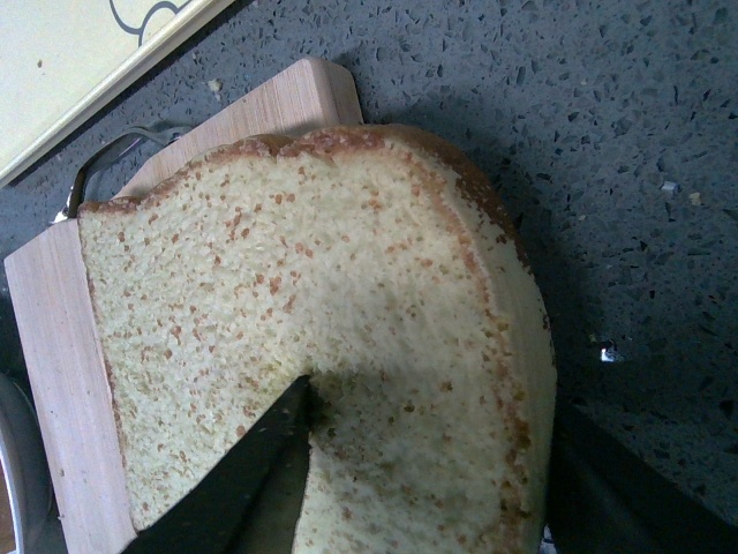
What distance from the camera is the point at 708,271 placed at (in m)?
0.082

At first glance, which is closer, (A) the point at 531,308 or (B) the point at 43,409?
(A) the point at 531,308

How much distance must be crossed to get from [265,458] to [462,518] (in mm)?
35

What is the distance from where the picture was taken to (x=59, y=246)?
205 mm

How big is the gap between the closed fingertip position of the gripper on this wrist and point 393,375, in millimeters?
19

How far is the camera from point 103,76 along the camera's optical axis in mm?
186

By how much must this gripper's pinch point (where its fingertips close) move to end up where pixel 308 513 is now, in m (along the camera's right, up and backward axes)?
(-0.021, -0.028, -0.001)

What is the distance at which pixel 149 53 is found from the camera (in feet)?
0.527

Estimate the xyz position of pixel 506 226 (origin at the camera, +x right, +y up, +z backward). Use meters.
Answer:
(0.024, 0.010, -0.080)

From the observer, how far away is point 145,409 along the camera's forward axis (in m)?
0.137

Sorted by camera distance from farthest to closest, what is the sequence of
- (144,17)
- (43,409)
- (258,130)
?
(43,409) → (144,17) → (258,130)

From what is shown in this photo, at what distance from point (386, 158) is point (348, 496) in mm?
67

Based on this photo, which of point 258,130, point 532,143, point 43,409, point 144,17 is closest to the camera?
point 532,143

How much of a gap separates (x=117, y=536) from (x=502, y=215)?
22.4 centimetres

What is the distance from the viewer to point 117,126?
0.189 meters

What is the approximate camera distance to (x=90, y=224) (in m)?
0.143

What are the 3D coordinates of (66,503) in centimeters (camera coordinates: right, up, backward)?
(-15.8, -11.5, -23.6)

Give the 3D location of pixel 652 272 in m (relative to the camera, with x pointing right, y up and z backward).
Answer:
(0.054, 0.002, -0.087)

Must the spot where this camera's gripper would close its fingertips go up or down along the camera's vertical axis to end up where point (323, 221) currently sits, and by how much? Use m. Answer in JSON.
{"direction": "up", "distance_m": 0.034}

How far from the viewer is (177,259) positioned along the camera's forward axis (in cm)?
11.8

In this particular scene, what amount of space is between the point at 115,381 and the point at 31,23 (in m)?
0.188

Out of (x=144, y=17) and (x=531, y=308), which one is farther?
(x=144, y=17)

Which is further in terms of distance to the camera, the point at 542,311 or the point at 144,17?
the point at 144,17

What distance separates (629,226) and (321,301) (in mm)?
61

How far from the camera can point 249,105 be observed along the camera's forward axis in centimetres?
12.0

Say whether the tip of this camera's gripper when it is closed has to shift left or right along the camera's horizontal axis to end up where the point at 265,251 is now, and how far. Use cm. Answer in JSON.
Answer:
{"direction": "left", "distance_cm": 3.0}

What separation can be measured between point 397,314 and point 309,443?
0.033 metres
